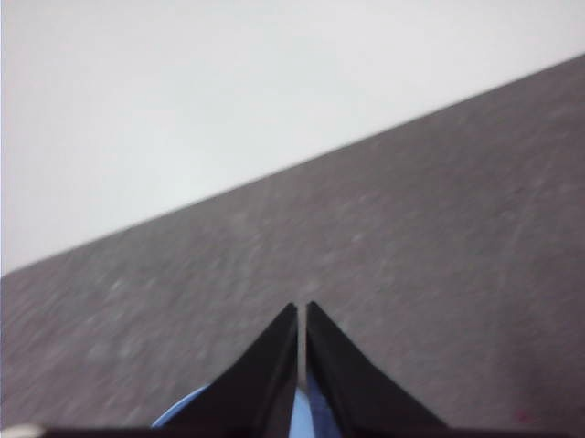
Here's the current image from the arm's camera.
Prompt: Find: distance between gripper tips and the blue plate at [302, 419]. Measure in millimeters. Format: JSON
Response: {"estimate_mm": 245}

